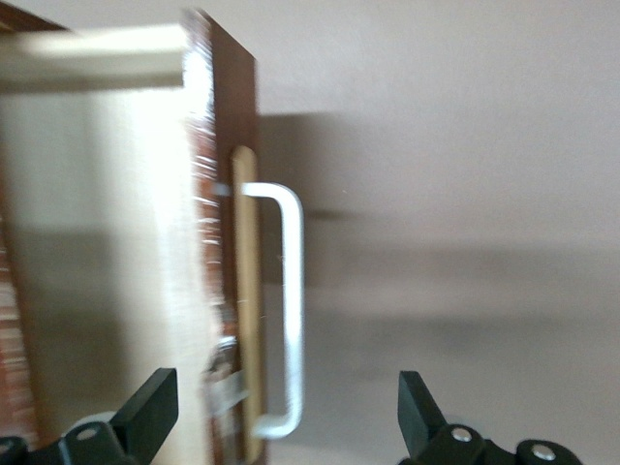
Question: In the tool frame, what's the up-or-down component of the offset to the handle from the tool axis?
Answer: 2.7 in down

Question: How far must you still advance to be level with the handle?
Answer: roughly 2.9 in

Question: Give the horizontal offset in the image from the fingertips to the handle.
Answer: 0.6 in to the left

